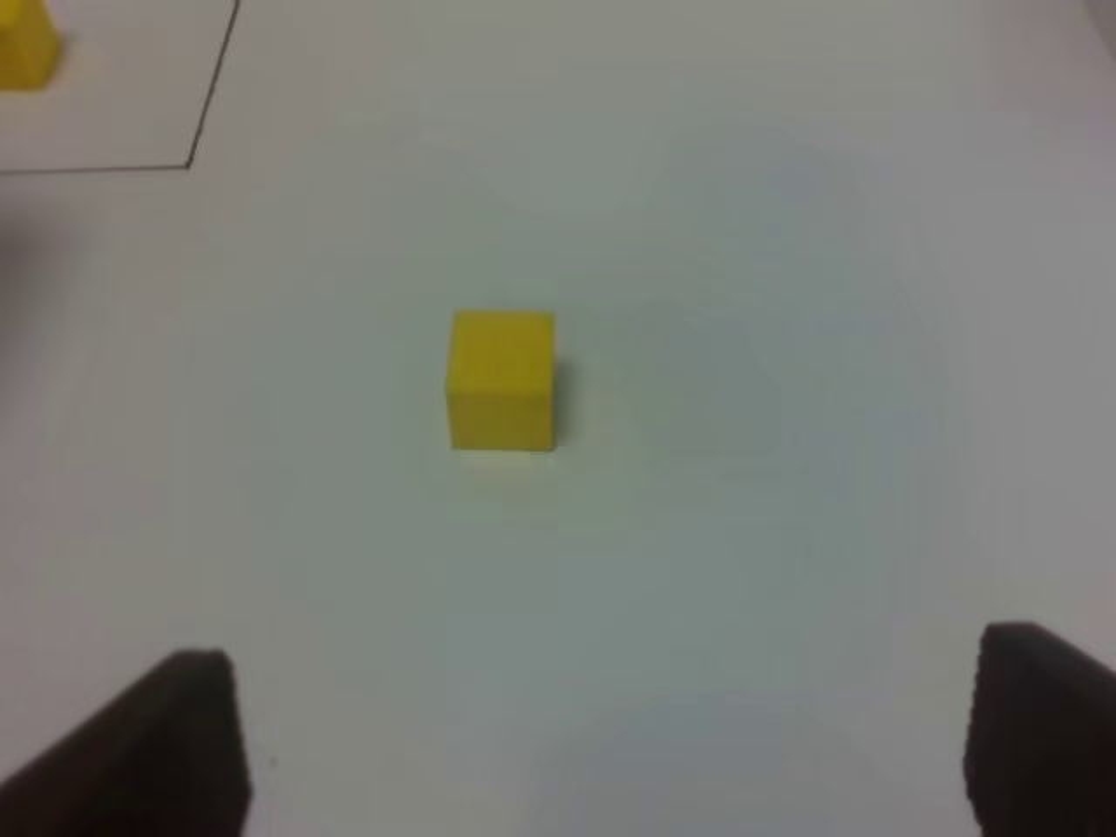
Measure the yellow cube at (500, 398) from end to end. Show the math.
Actual size: about 5.3 cm
Edge pixels: (500, 311), (500, 449)
Size in pixels = 449 - 311 = 138 px
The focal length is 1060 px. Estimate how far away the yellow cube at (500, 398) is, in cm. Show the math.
Distance = focal length * actual size / size in pixels = 1060 * 5.3 / 138 = 40.7 cm
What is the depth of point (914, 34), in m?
0.590
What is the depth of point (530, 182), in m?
0.511
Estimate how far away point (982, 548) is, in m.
0.391
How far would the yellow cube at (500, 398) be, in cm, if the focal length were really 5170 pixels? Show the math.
Distance = focal length * actual size / size in pixels = 5170 * 5.3 / 138 = 198.6 cm
